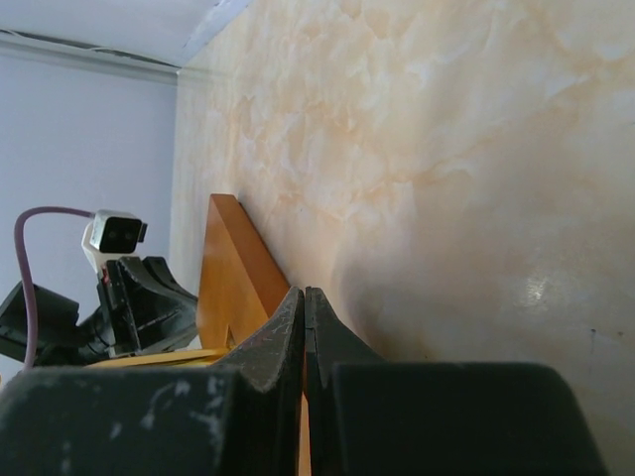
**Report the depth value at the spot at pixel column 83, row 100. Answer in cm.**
66.9

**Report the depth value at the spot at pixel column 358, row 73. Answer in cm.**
14.6

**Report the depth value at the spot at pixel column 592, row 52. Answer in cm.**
7.3

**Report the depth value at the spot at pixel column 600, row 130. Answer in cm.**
7.1

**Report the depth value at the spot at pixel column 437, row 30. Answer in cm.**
11.0

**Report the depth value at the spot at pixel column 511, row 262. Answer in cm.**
8.8

